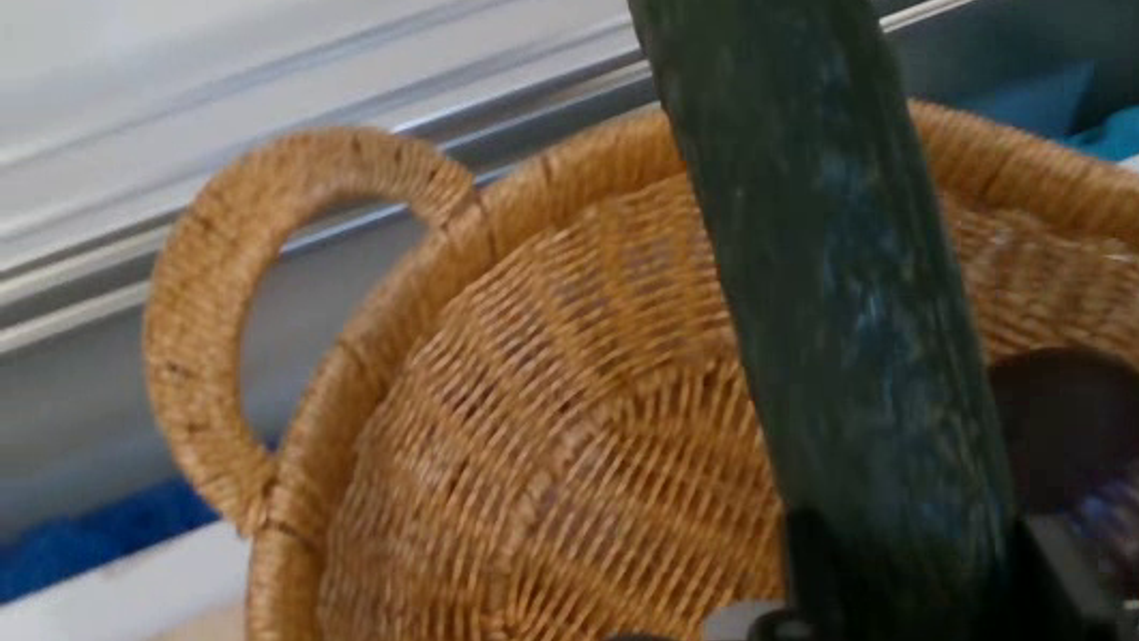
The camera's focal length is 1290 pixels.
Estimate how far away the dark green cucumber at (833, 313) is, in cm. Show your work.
Actual size ≈ 3.0 cm
Opposite edges: (740, 343), (959, 275)
Size in the image = √((959 - 740)² + (343 - 275)²) = 229 px
Depth = focal length × actual size / size in the image = 1290 × 3.0 / 229 = 16.9 cm
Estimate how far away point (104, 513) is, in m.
0.660
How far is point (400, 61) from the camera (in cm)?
49.8
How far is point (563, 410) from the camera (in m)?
0.386
